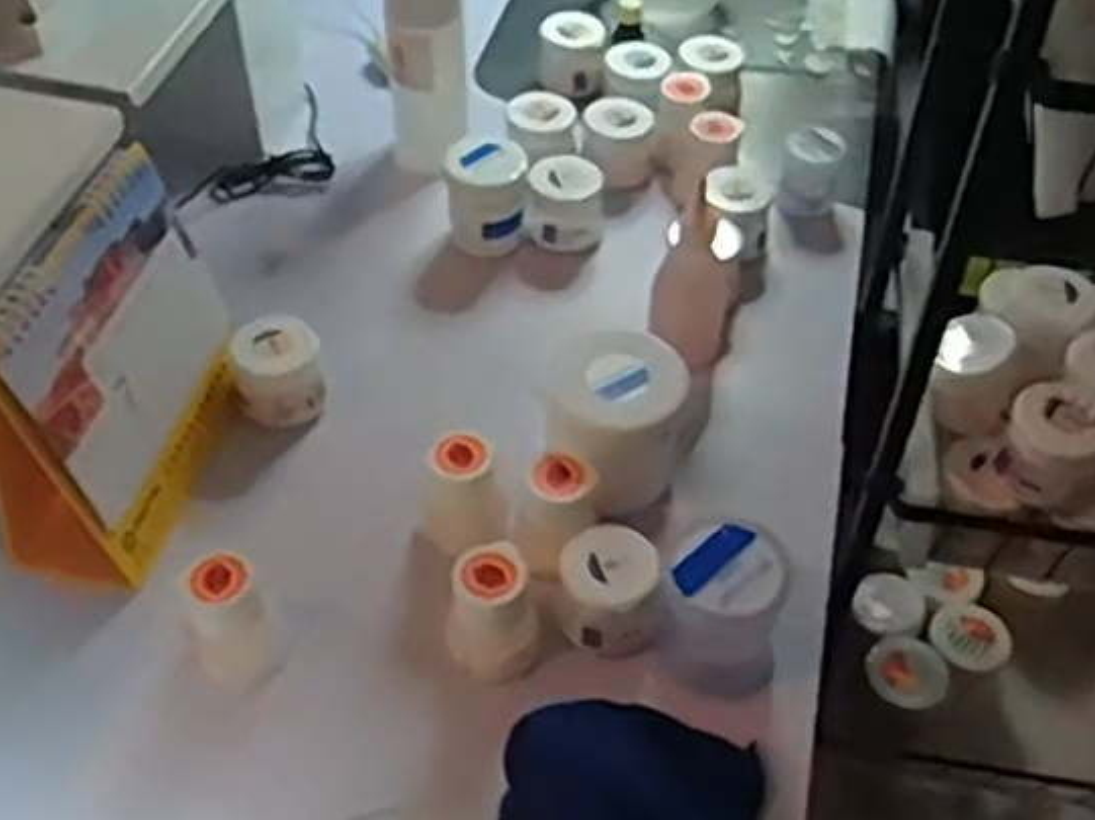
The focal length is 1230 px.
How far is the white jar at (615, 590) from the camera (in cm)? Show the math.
Edges: (608, 523), (608, 658)
Actual span ≈ 7.0 cm
Span in pixels = 658 − 523 = 135 px
Depth = focal length × actual span / span in pixels = 1230 × 7.0 / 135 = 63.8 cm
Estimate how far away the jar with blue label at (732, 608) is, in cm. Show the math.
Edges: (726, 519), (728, 697)
Actual span ≈ 9.2 cm
Span in pixels = √((728 − 726)² + (697 − 519)²) = 178 px
Depth = focal length × actual span / span in pixels = 1230 × 9.2 / 178 = 63.6 cm
